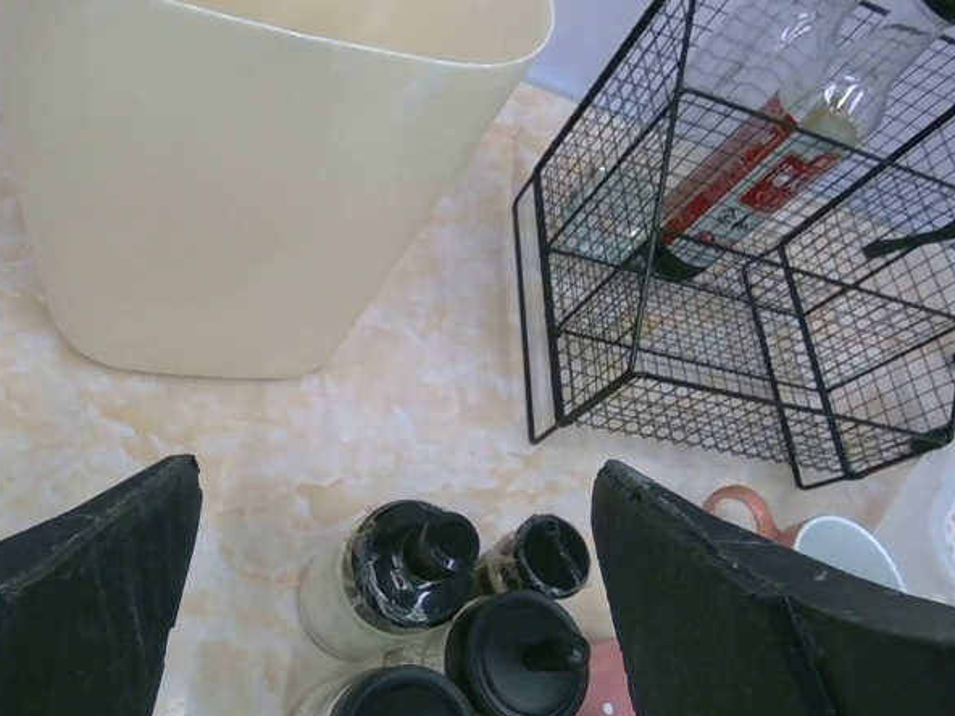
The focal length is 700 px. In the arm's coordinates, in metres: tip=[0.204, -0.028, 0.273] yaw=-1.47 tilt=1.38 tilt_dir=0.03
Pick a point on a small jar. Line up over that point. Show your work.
Small jar: pixel (384, 587)
Going straight down, the gripper lands at: (231, 649)
Offset right in the image ≈ 0.050 m
Offset up in the image ≈ 0.013 m
Image right, in the arm's axes = (cos(yaw), sin(yaw)) = (cos(-1.47), sin(-1.47)) = (0.101, -0.995)
Image up, in the arm's axes = (-sin(yaw), cos(yaw)) = (0.995, 0.101)
Move = offset right × image right + offset up × image up = 0.050 × (0.101, -0.995) + 0.013 × (0.995, 0.101) = (0.018, -0.048) m
Target = tip + move = (0.204, -0.028) + (0.018, -0.048) = (0.222, -0.076) m
Length of the move = √(0.018² + (-0.048)²) = 0.051 m
Already lined up (within 0.02 m)? 0.051 ≥ 0.02, so no
